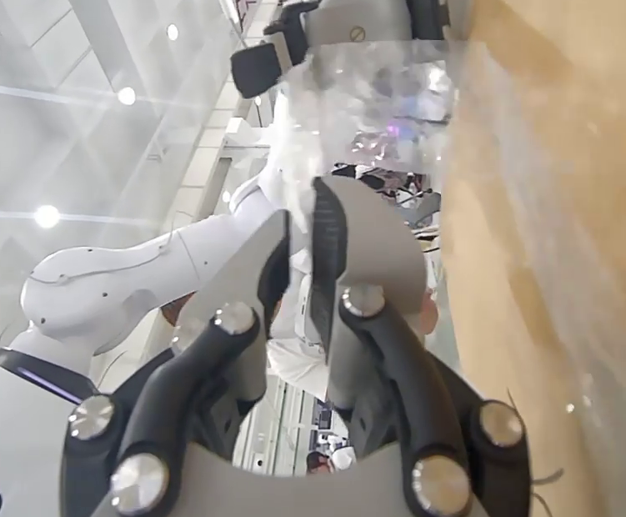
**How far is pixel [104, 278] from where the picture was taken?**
The camera sees pixel [104, 278] at a depth of 48.2 cm.

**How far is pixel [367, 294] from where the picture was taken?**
The camera sees pixel [367, 294] at a depth of 8.9 cm.

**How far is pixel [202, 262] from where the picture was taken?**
The camera sees pixel [202, 262] at a depth of 52.6 cm.

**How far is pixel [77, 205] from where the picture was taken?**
The camera sees pixel [77, 205] at a depth of 409.9 cm.

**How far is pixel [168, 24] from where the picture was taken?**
The camera sees pixel [168, 24] at a depth of 503.6 cm.

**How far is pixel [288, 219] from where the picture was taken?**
The camera sees pixel [288, 219] at a depth of 11.5 cm.

